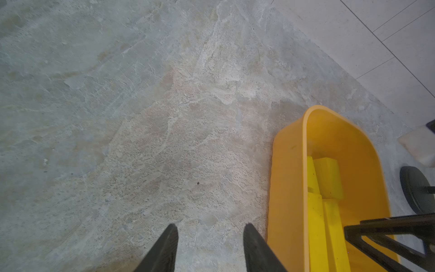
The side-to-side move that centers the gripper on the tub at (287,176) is 9.3 centimetres right.
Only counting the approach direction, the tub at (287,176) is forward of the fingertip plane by 8.5 centimetres.
